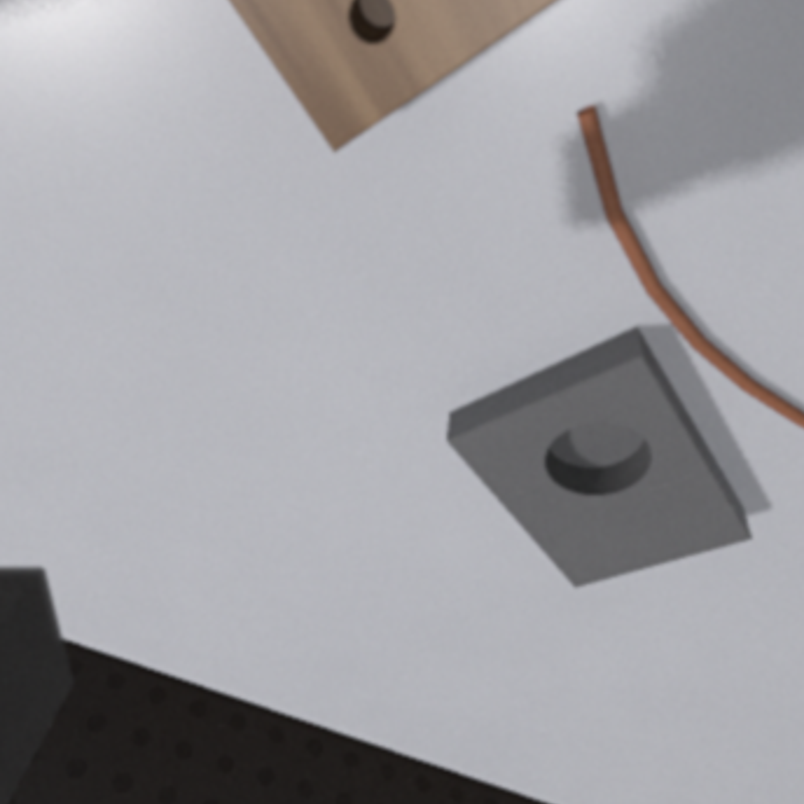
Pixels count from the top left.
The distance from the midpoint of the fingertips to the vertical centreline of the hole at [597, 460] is 6.8 centimetres.
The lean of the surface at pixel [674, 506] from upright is 90 degrees.
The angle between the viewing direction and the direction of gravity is 41 degrees.
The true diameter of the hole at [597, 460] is 2.9 centimetres.
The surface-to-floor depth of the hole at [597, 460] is 1.2 centimetres.
